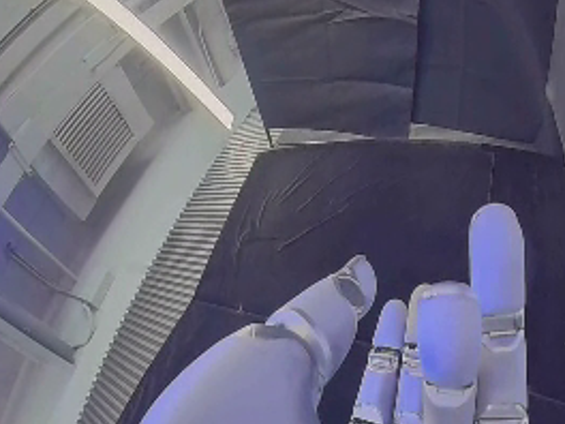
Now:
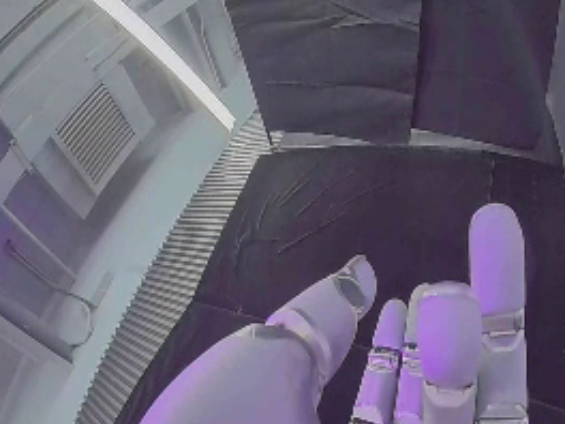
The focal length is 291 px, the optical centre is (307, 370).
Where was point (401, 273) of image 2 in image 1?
[401, 270]
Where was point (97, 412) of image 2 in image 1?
[99, 412]
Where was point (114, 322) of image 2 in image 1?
[115, 322]
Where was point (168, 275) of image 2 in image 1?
[169, 274]
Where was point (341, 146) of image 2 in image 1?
[340, 142]
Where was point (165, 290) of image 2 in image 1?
[167, 290]
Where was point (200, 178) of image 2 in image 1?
[199, 177]
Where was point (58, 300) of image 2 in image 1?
[59, 302]
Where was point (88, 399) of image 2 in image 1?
[90, 400]
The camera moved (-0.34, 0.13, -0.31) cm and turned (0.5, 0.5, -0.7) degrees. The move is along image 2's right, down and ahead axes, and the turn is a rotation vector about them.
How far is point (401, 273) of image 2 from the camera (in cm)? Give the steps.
In image 1: (401, 270)
Lens distortion: too large to triangulate
Depth: about 73.4 cm
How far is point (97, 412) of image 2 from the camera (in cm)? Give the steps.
In image 1: (99, 412)
Lens distortion: too large to triangulate
Depth: about 114.1 cm
